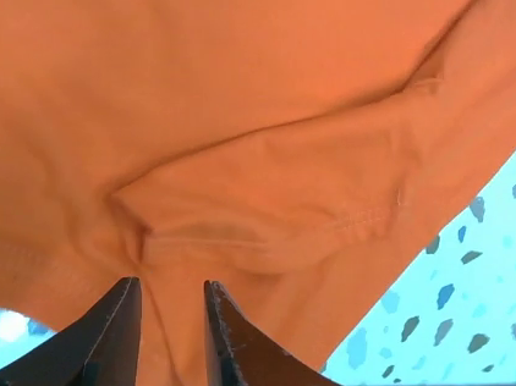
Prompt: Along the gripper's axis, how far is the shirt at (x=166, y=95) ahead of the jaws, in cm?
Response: 9.9

